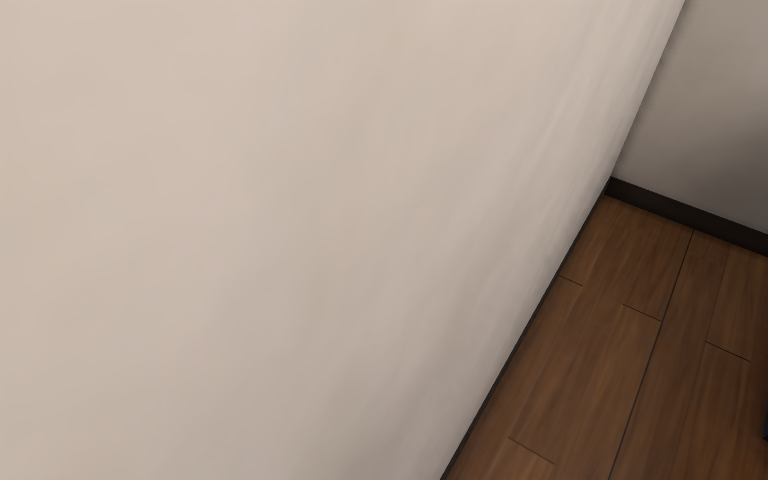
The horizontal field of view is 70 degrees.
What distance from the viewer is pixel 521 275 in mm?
991

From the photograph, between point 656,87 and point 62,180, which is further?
point 656,87

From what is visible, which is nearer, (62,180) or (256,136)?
(62,180)

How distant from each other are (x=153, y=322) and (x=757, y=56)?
6.423 ft

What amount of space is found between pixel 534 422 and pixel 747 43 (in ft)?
4.18

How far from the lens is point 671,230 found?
80.62 inches

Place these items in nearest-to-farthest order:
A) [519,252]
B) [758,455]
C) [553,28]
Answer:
1. [553,28]
2. [519,252]
3. [758,455]

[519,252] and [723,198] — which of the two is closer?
[519,252]

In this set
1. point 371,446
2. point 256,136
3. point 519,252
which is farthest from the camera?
point 519,252

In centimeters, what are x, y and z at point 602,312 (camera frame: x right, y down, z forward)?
(70.3, 23.3, 176.1)

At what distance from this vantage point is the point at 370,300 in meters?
0.35

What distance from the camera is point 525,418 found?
1.49 m

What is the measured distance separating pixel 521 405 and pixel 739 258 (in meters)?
1.07

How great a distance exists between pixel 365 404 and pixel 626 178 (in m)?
1.93

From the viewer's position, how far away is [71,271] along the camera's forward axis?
0.467ft

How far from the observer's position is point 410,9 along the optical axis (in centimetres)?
23.8

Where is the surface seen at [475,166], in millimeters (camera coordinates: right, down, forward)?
(72, -58, 430)

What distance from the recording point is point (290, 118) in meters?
0.20

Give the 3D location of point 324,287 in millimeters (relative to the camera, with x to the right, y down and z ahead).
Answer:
(-31, 24, 281)

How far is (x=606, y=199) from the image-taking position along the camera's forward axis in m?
2.16

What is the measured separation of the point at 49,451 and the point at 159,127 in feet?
0.33

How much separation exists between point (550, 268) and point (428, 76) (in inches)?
51.08

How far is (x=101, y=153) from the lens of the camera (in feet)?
0.44
